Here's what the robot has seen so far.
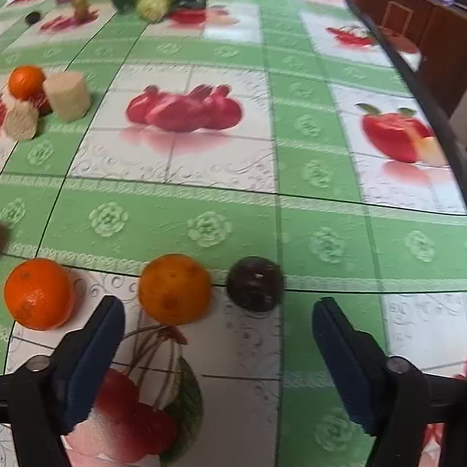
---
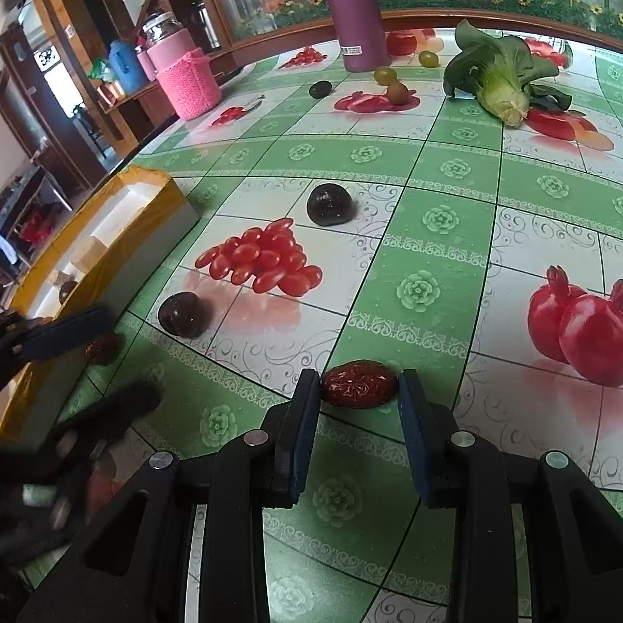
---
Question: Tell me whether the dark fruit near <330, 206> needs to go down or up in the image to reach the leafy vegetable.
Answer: up

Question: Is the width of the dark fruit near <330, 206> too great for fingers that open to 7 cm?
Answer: nope

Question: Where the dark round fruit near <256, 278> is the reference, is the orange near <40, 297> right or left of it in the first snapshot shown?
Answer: left

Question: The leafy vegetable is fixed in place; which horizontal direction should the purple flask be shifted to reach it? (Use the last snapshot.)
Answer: right

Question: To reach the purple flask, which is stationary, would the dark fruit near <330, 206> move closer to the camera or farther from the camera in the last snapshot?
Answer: farther

